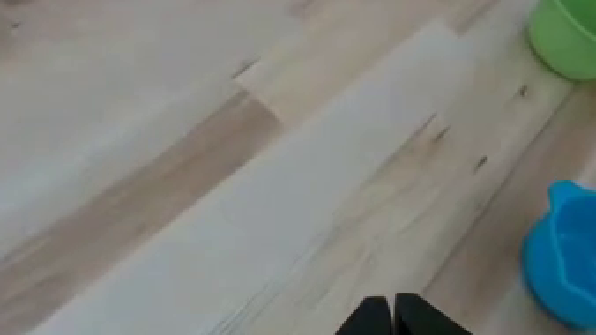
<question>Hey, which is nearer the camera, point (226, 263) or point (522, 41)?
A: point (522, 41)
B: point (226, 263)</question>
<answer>B</answer>
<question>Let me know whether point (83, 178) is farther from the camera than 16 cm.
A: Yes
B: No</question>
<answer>A</answer>
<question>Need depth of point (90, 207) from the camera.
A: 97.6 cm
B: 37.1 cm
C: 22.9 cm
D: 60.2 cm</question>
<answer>C</answer>
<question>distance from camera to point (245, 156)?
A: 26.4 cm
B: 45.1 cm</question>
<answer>A</answer>
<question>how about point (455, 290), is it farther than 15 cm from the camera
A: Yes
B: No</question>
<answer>A</answer>
